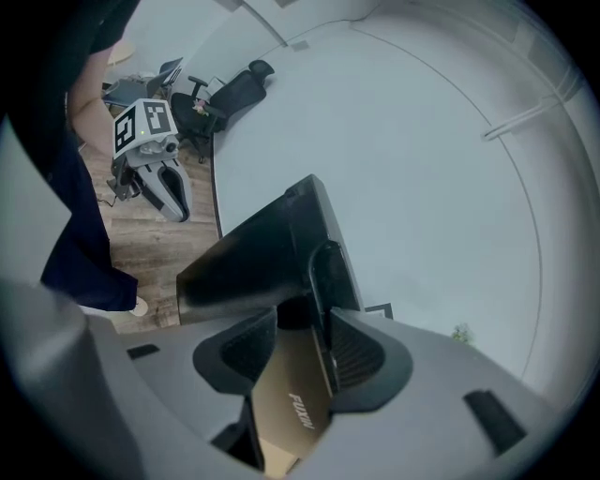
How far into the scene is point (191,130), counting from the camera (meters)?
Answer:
1.021 meters
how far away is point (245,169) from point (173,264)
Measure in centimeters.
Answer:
93.8 centimeters
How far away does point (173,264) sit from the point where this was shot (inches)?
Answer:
32.7 inches
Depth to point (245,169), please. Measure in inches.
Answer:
41.2 inches
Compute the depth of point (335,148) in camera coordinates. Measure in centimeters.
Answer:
68.0 centimeters
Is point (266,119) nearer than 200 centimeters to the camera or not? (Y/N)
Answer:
Y
